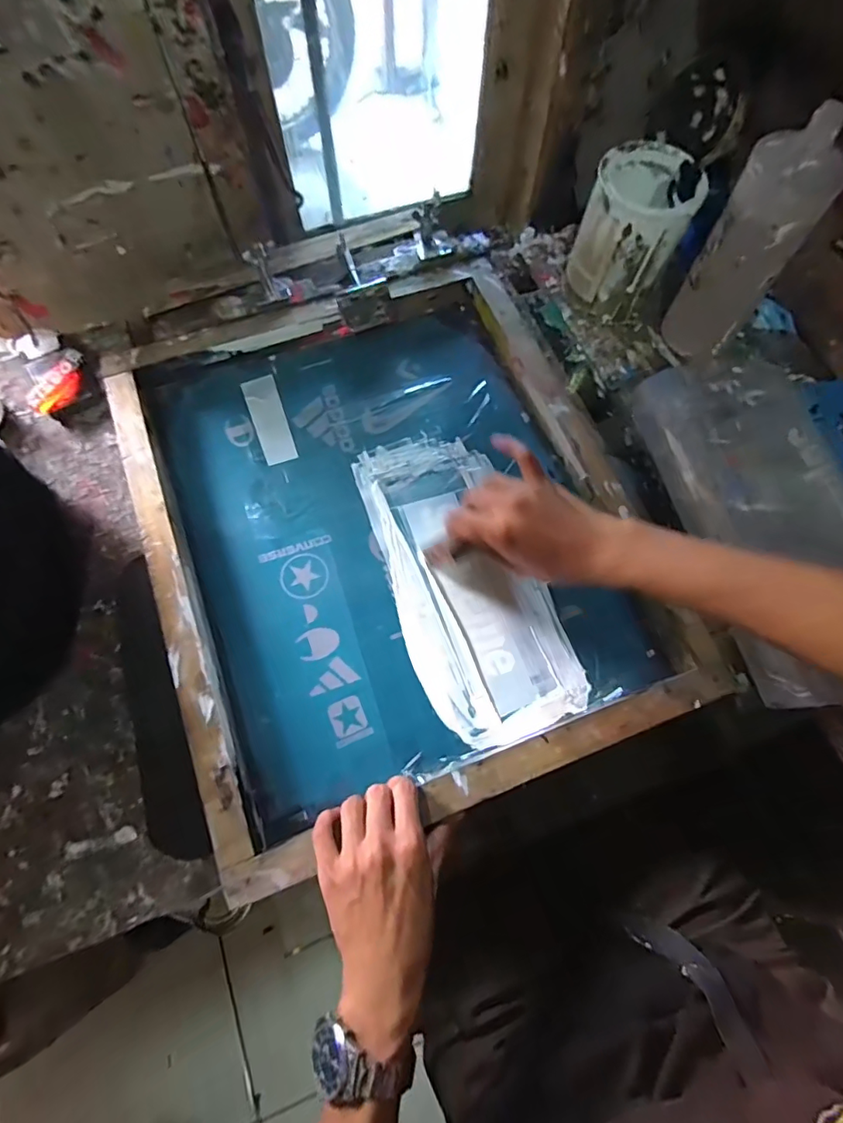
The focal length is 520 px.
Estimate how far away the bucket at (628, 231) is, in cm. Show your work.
Endpoints: (673, 146), (580, 309)
Actual span: about 21.0 cm
Span in pixels = sqrt((673 - 580)^2 + (309 - 146)^2) = 188 px
Depth = focal length * actual span / span in pixels = 520 * 21.0 / 188 = 58.1 cm
